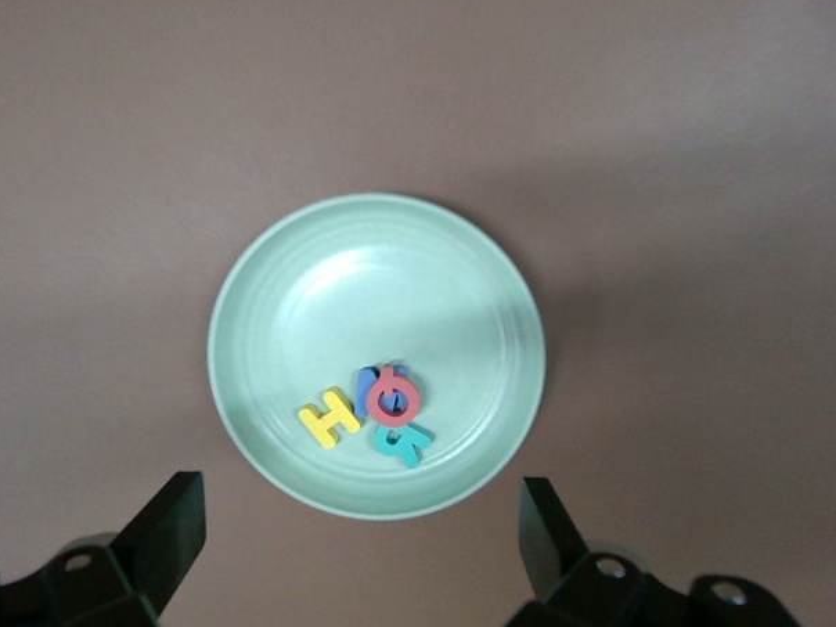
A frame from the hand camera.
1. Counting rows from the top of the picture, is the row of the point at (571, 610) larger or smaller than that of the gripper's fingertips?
larger
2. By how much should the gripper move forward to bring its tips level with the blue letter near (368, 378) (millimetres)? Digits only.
174
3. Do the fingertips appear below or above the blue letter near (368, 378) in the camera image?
below
